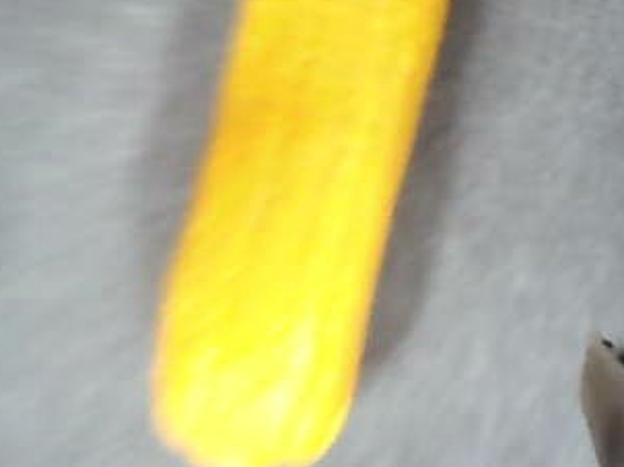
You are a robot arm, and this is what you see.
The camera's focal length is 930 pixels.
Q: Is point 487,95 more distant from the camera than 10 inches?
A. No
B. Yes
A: A.
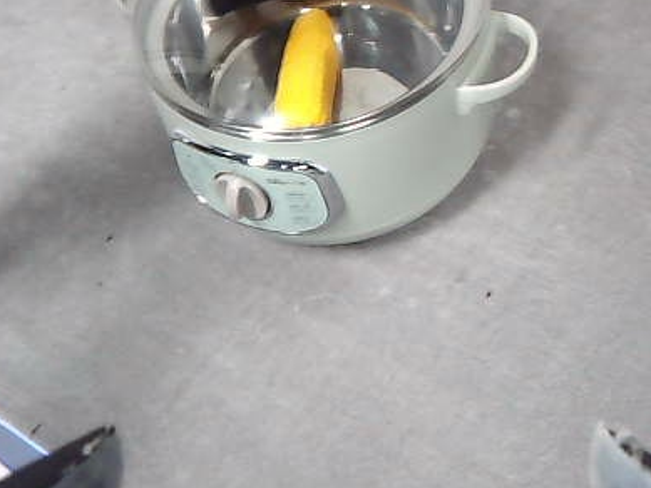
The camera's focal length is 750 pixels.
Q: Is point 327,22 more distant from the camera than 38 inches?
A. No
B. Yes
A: A.
